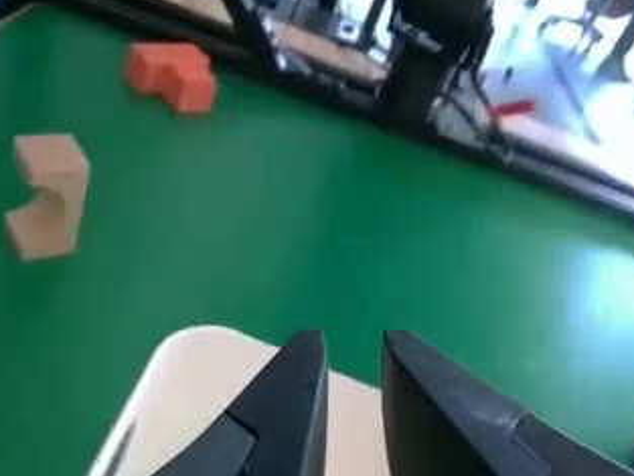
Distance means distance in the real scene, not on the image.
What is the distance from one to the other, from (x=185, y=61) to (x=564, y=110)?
10.565 ft

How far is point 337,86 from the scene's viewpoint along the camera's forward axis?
2.027ft

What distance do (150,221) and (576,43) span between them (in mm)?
4014

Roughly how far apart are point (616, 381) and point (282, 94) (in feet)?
1.194

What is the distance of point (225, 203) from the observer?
44.7cm

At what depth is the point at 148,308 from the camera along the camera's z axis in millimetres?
351

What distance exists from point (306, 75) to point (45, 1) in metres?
0.243

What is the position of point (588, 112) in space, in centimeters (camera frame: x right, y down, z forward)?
(141.3, -65.3, 346.5)

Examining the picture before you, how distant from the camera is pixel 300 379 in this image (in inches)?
3.29

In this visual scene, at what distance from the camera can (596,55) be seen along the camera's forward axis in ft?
12.690

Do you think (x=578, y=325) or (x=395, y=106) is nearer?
(x=578, y=325)

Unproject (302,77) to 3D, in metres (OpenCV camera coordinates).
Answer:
(-0.013, -0.146, 0.606)

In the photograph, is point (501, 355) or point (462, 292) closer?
point (501, 355)

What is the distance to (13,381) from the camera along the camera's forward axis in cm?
28.9

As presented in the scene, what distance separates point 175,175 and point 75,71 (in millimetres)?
142

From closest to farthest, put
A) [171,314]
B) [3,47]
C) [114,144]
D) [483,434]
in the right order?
[483,434], [171,314], [114,144], [3,47]

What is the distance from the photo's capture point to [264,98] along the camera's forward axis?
0.587 meters

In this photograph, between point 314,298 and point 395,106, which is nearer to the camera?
point 314,298

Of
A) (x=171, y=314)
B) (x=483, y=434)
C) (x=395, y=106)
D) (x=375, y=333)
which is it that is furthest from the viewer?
(x=395, y=106)

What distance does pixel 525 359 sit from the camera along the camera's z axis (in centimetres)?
42.7

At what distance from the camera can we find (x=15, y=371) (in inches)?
11.59

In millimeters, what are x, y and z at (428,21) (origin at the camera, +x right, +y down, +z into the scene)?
(97, -188, 578)

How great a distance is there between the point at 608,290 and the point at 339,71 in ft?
1.034
